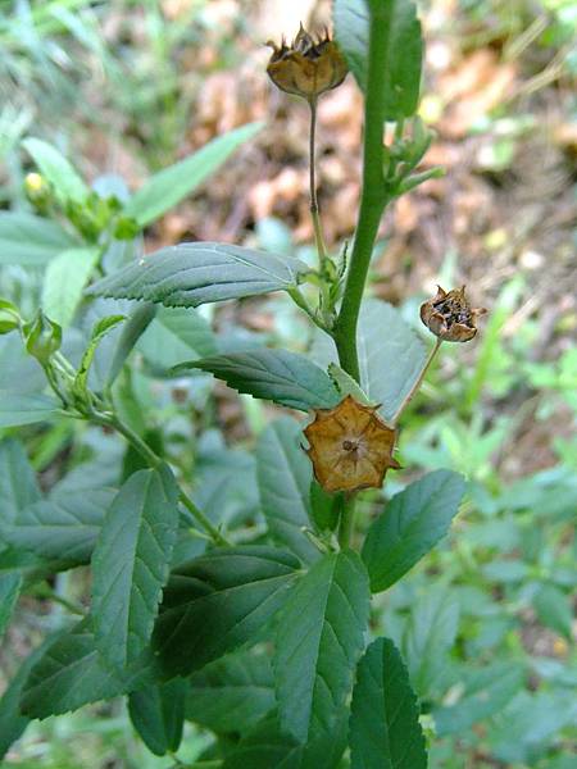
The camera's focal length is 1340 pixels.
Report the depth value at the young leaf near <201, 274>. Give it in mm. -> 126
